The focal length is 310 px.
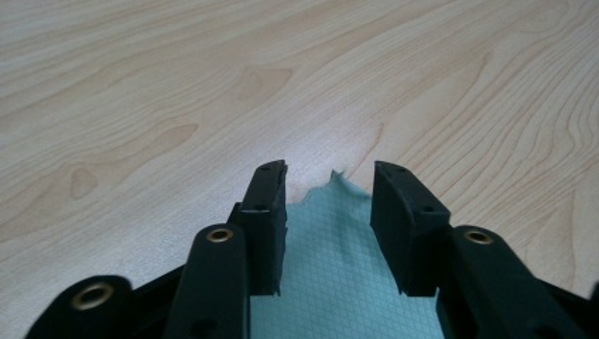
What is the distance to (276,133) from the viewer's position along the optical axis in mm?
165

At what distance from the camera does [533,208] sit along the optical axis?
163 mm

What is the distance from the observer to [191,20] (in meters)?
0.198

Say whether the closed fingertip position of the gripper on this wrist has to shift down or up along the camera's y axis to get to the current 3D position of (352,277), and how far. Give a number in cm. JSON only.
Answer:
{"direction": "down", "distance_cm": 4.0}

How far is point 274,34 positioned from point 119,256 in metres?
0.157

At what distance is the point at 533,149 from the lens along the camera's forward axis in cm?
18.2

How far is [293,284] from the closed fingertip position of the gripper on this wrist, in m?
0.047

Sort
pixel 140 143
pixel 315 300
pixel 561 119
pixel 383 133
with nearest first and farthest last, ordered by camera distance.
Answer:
pixel 315 300 < pixel 140 143 < pixel 383 133 < pixel 561 119

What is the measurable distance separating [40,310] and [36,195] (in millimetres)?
50

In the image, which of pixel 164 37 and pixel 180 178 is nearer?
pixel 180 178

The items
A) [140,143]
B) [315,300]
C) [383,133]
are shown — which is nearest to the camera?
[315,300]

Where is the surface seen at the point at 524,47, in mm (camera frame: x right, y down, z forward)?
(169, -92, 228)

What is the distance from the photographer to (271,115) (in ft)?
0.560

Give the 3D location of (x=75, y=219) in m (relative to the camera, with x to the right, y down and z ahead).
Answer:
(-0.098, 0.022, 0.132)

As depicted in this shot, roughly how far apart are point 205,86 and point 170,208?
74mm

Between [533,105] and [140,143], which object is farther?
[533,105]

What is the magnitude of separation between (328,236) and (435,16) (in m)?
0.197

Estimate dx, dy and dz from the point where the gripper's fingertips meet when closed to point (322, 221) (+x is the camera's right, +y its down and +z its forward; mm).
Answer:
(1, 16, 30)

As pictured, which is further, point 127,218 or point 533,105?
point 533,105

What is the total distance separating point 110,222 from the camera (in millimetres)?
134

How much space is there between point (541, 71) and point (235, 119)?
21.8cm

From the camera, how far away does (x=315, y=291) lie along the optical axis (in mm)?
130

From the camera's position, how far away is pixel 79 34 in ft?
0.596

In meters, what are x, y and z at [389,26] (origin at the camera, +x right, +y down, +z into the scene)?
(0.065, -0.104, 0.220)

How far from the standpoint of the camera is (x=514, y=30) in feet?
0.778

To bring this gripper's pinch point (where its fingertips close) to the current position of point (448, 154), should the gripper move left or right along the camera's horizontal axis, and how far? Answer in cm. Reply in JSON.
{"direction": "right", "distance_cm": 7.5}

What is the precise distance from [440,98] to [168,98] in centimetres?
16.3
